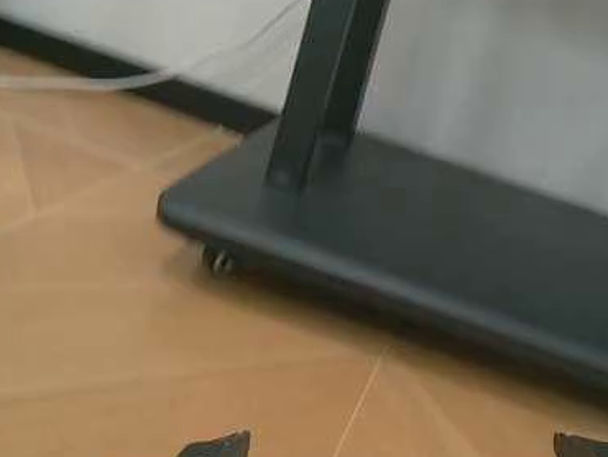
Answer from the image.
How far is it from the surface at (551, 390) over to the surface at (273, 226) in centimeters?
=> ~32.1 cm
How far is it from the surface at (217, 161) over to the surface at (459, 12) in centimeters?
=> ~42.4 cm
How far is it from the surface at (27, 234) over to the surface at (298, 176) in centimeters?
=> ~28.0 cm
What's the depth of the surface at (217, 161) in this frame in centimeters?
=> ~72.8 cm
